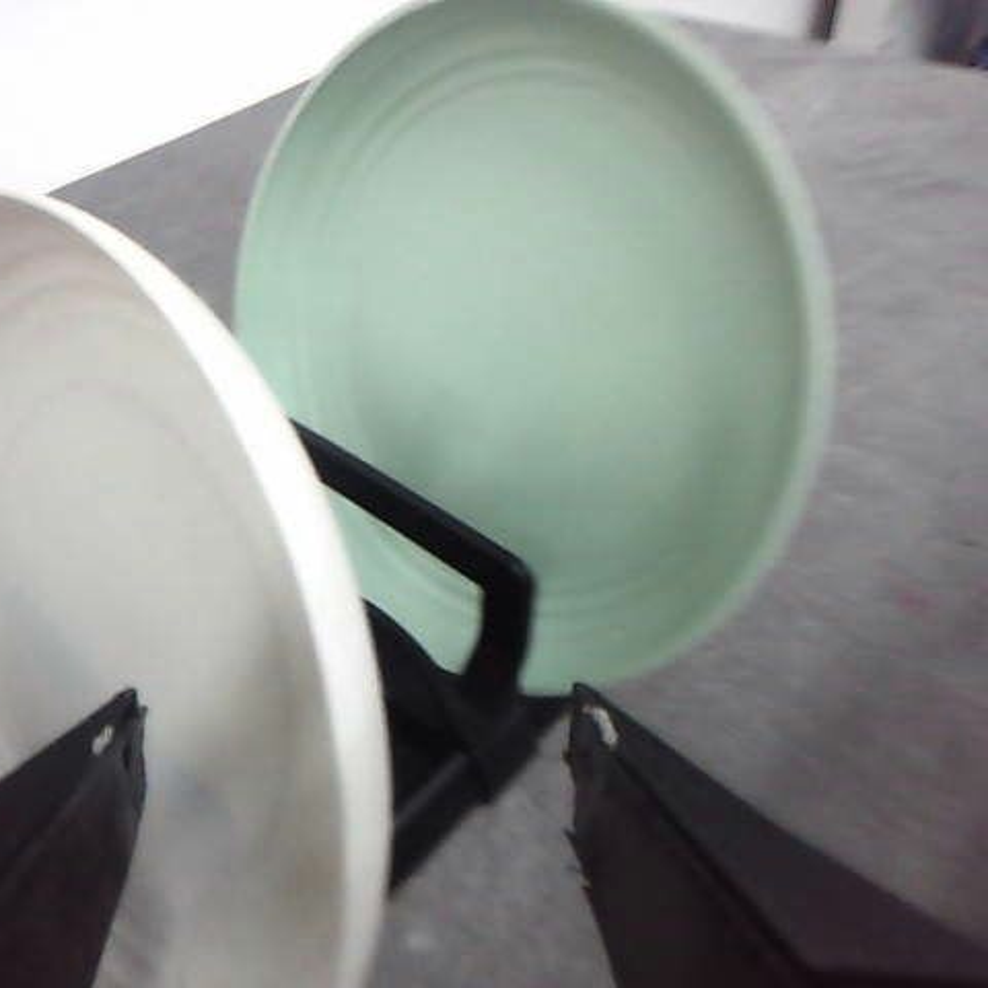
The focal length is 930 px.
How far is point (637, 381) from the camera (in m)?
0.264
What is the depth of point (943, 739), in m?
0.289
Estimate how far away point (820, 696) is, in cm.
30.5
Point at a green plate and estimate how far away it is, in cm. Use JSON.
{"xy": [532, 276], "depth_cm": 28.2}
